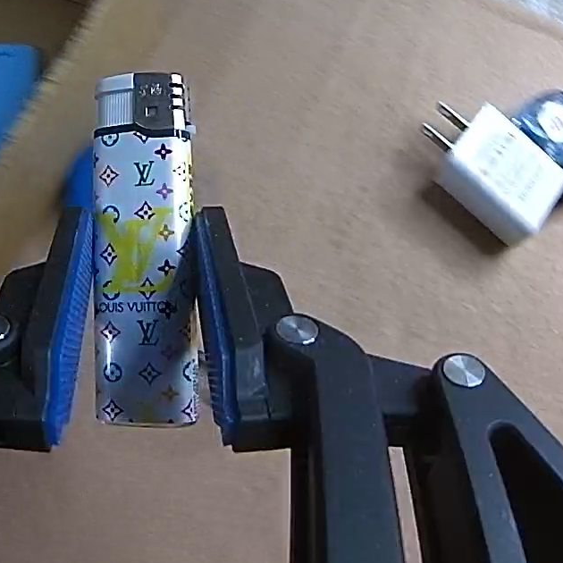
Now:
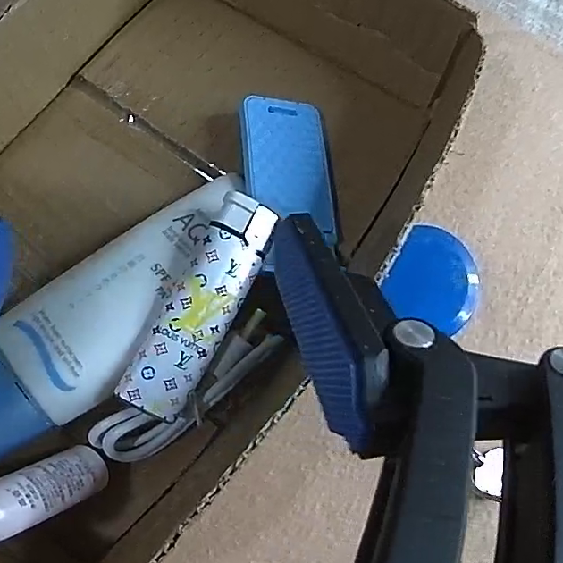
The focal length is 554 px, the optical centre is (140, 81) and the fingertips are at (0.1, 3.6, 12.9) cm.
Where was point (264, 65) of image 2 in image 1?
[8, 15]
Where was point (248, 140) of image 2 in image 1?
out of view
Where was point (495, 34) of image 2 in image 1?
out of view
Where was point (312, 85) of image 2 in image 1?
[46, 24]
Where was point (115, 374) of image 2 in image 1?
out of view
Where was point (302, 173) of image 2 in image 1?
[1, 104]
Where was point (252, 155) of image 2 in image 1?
out of view
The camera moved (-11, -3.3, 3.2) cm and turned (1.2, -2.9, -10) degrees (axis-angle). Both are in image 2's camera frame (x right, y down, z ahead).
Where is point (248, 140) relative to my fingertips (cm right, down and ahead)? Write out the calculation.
In image 1: out of view, so can't triangulate
Depth ≈ 21.7 cm
Right of the camera = (x − centre x) × depth / focal length = (248 − 140) × 21.7 / 554 = 4.2 cm
Down from the camera = (y − centre y) × depth / focal length = (140 − 81) × 21.7 / 554 = 2.3 cm
From the fingertips = (right, down, depth) − fingertips = (4.2, 2.3, 21.7) − (0.1, 3.6, 12.9) = (4.1, -1.3, 8.8) cm
If I closed now, would that point be between the fingertips? no
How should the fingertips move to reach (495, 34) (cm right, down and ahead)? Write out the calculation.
In image 1: out of view, so can't triangulate
Depth ≈ 25.1 cm
Right of the camera ≈ 19.0 cm
Down from the camera ≈ -2.5 cm
From the fingertips = (right, down, depth) − fingertips = (19.0, -2.5, 25.1) − (0.1, 3.6, 12.9) = (18.9, -6.1, 12.2) cm
If I closed now, would that point be between the fingertips? no
